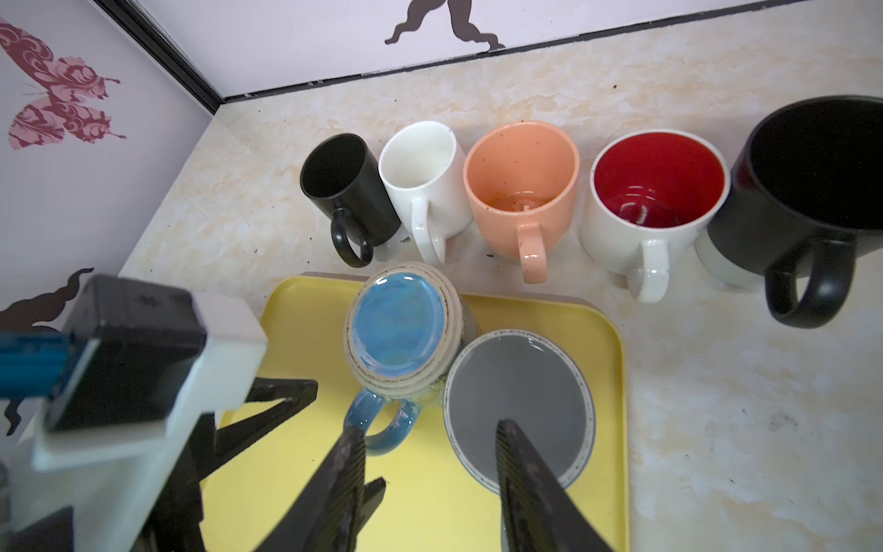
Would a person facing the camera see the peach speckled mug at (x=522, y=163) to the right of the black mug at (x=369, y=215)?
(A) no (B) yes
A
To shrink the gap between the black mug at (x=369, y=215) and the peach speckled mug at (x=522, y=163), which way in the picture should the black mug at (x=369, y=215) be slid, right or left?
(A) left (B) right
B
